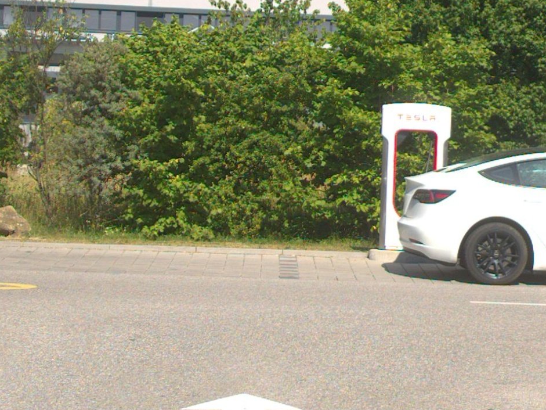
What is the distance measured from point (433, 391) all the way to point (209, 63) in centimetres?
1461

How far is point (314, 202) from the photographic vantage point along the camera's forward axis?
25254 millimetres

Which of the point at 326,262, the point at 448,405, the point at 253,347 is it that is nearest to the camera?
the point at 448,405

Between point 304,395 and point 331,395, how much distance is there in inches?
5.5

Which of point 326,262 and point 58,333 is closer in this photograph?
point 58,333

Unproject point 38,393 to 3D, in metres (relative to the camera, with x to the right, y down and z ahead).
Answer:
(-1.16, 0.93, 9.91)

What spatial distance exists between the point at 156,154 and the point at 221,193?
3.22ft

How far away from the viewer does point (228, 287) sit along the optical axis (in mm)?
17972

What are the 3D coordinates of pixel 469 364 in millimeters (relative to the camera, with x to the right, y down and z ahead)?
(1138, 923, 11541)

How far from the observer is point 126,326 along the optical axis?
12982 millimetres

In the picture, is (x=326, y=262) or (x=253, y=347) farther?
(x=326, y=262)

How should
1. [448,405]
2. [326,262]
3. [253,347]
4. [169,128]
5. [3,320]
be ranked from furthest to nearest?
[169,128] > [326,262] > [3,320] > [253,347] > [448,405]

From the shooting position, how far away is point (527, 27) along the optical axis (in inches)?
1074

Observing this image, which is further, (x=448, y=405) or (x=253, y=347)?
(x=253, y=347)

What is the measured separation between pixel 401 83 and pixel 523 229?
4.78 metres

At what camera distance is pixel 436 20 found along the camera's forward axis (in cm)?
2725

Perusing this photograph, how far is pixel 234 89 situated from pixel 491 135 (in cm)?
331

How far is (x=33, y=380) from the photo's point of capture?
10.4 meters

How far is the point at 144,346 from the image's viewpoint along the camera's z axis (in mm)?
11972

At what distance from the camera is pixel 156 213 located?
25.7 meters

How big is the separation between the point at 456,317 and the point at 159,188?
10.6 metres

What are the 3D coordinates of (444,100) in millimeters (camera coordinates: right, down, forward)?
(2137, -1290, 24795)

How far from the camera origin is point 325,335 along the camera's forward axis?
13.0 metres
